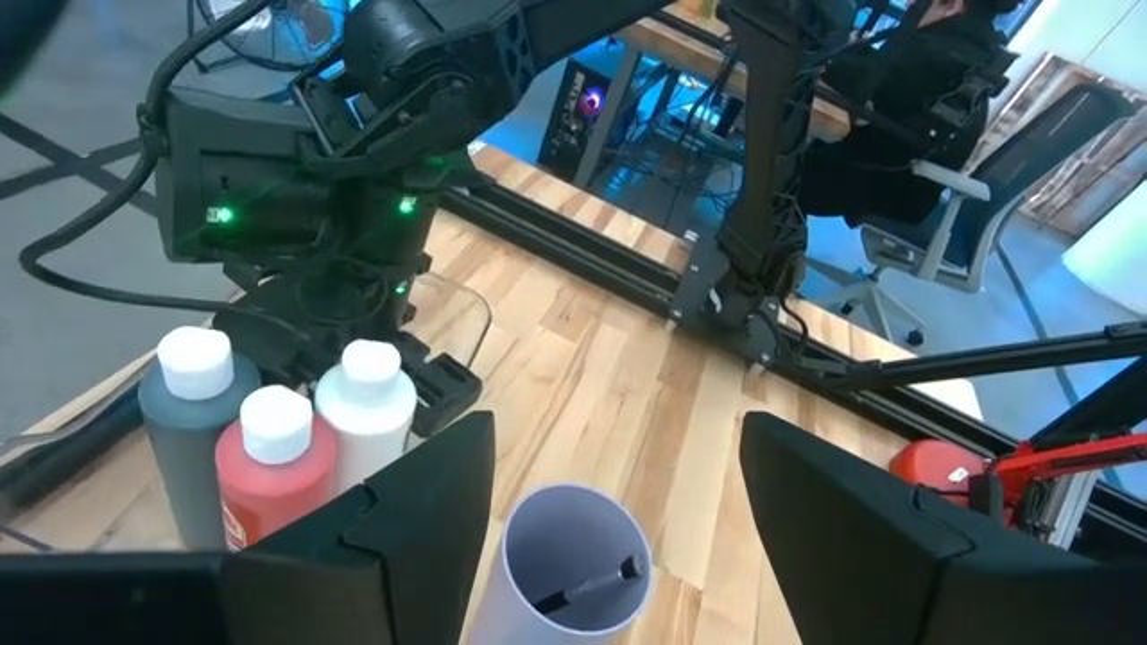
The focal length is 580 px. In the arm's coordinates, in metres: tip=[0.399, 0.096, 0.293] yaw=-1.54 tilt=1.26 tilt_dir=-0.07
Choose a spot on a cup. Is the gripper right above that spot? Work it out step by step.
Cup: at (574, 556)
Spot straight below the gripper: below the picture
Offset right in the picture: about 0.052 m
Offset up in the picture: about 0.099 m
Picture right, in the arm's axes = (cos(yaw), sin(yaw)) = (cos(-1.54), sin(-1.54)) = (0.031, -1.000)
Picture up, in the arm's axes = (-sin(yaw), cos(yaw)) = (1.000, 0.031)
Move = offset right * picture right + offset up * picture up = 0.052 * (0.031, -1.000) + 0.099 * (1.000, 0.031) = (0.101, -0.049) m
New position = tip + move = (0.399, 0.096) + (0.101, -0.049) = (0.500, 0.047) m
Length of the move = sqrt(0.101^2 + (-0.049)^2) = 0.112 m
Lined up (within 0.02 m)? 0.112 >= 0.02, so no
